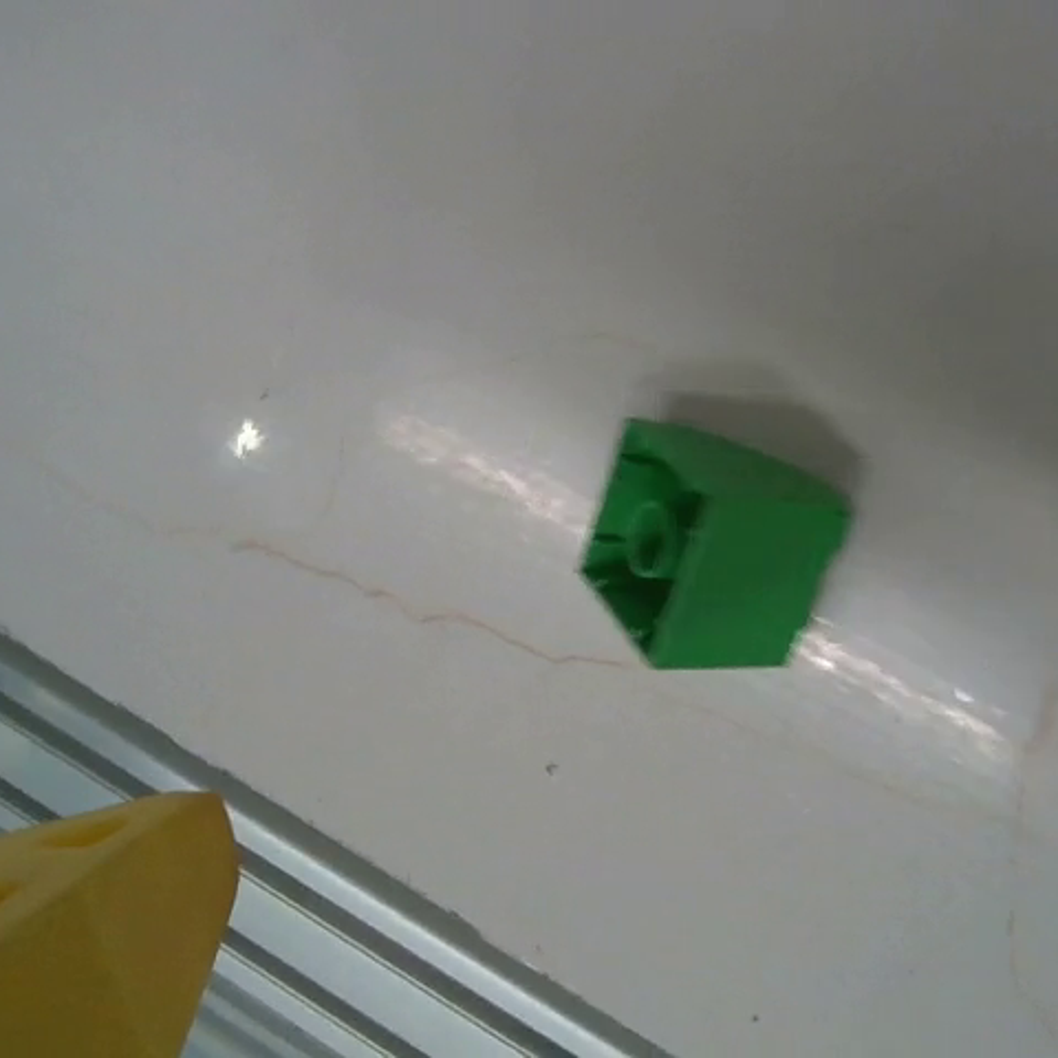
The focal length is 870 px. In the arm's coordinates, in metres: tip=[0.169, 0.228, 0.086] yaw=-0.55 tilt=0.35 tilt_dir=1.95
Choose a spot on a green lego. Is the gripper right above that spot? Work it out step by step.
Green lego: at (713, 545)
Where the gripper would land: (755, 649)
Gap right in the picture ~ -0.005 m
Gap up in the picture ~ 0.020 m
Picture right, in the arm's axes = (cos(yaw), sin(yaw)) = (cos(-0.55), sin(-0.55)) = (0.853, -0.523)
Picture up, in the arm's axes = (-sin(yaw), cos(yaw)) = (0.523, 0.853)
Move = gap right * picture right + gap up * picture up = -0.005 * (0.853, -0.523) + 0.020 * (0.523, 0.853) = (0.006, 0.020) m
Goal = tip + move = (0.169, 0.228) + (0.006, 0.020) = (0.175, 0.248) m
Distance to move = sqrt(0.006**2 + 0.020**2) = 0.021 m
Lined up (within 0.02 m)? 0.021 >= 0.02, so no
